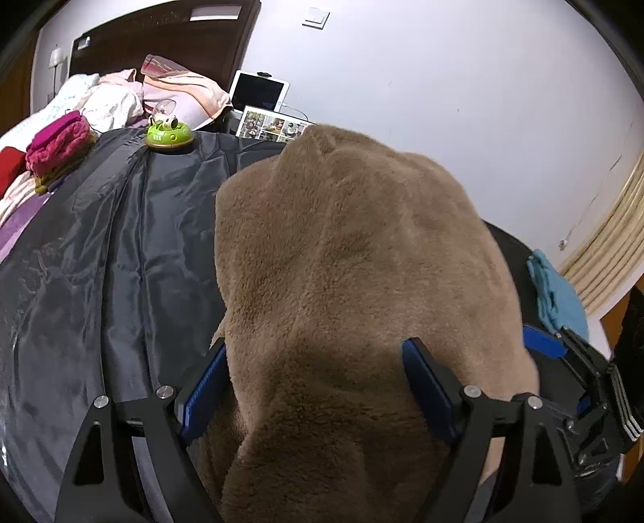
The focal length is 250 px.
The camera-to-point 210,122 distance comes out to 69 centimetres.
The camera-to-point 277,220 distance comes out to 13 centimetres.
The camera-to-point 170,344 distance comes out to 13 centimetres.
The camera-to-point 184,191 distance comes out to 22 centimetres.
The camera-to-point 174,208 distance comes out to 20 centimetres.
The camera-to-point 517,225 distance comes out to 93 centimetres.
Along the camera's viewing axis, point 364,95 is 75 centimetres out.
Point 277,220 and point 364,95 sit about 93 centimetres from each other.
